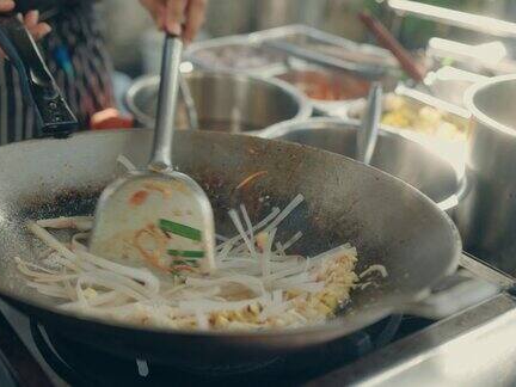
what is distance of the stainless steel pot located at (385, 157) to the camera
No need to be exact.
112 cm
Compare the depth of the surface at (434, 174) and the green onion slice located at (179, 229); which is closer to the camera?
the green onion slice located at (179, 229)
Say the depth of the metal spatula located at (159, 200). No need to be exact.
83 cm
